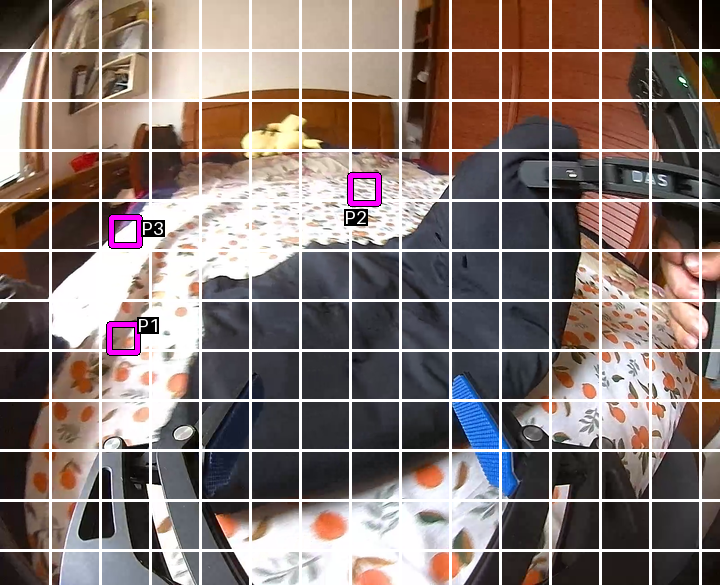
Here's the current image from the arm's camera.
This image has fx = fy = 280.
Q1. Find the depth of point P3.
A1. Roughly 600 mm from the viewpoint.

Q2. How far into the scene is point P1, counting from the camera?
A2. Depth: 249 mm.

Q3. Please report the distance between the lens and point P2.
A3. Roughly 937 mm from the viewpoint.

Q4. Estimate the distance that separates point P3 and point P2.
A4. Straight line: 826 mm.

